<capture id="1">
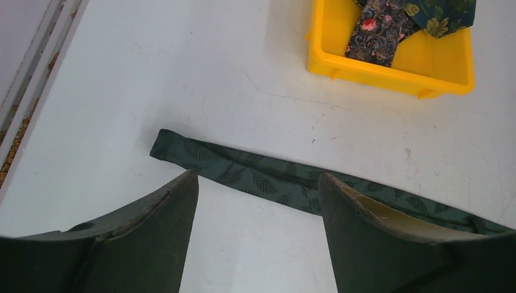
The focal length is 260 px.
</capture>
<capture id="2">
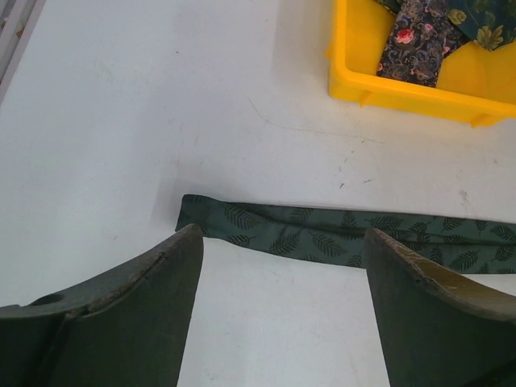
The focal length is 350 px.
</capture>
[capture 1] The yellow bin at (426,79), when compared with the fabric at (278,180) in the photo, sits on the right.
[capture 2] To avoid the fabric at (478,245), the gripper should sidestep left.
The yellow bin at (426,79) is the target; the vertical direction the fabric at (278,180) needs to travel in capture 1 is up.
